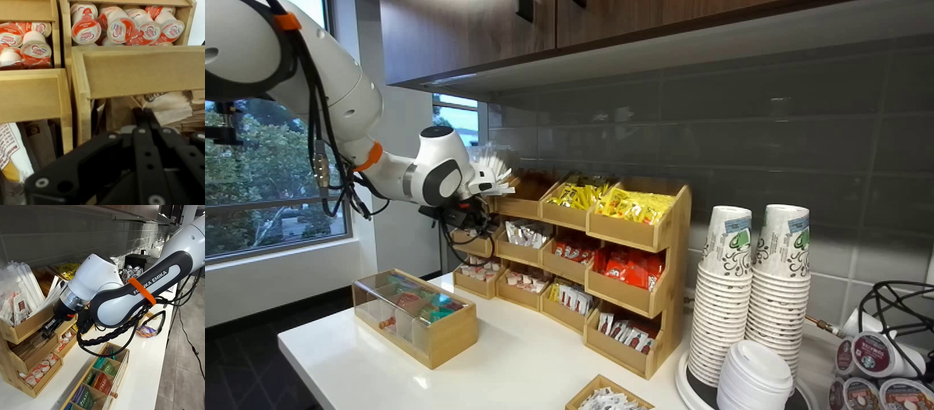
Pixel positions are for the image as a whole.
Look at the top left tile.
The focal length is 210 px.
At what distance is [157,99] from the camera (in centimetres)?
17.3

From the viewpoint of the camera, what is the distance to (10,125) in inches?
6.65

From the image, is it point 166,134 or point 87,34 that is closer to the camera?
point 166,134

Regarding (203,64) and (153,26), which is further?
(153,26)

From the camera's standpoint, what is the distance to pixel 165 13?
0.839ft

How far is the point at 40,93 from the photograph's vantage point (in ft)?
0.572

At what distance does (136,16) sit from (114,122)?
0.467 feet

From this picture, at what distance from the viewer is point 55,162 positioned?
0.321ft

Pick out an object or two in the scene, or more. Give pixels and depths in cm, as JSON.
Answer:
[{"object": "brown paper bag", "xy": [166, 106], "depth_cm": 17.9}]

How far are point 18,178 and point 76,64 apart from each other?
0.103 meters

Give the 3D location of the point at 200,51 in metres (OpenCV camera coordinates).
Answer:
(0.090, -0.047, 0.192)

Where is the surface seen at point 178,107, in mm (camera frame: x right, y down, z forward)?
(66, 4, 182)

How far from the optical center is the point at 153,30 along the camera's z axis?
25.0 centimetres

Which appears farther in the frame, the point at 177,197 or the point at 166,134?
the point at 166,134

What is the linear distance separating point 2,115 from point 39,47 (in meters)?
0.117

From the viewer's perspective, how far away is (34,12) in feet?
0.802

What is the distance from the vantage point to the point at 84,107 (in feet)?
0.490

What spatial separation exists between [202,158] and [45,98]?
0.406ft
